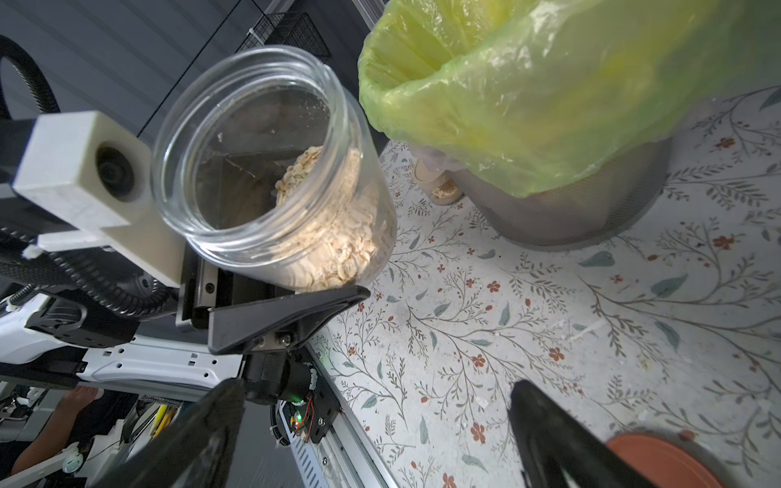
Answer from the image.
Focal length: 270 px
Putting the terracotta lid at (660, 460) and the jar at (269, 104) in a lunchbox without changing their sideways order in the image, on which side does the terracotta lid at (660, 460) end up: left or right?
Answer: right
If the arm picks up objects in order from the right of the image to the left, which does it grab first, the jar at (269, 104) or the terracotta lid at (660, 460)?
Answer: the terracotta lid
After a quarter turn to the left, which edge would the yellow-green bag at (533, 87) be closer to, the bottom or top?
Answer: top
Does the terracotta lid at (660, 460) miss out on being the more distant of it and the jar at (269, 104) from the lens?
Answer: no
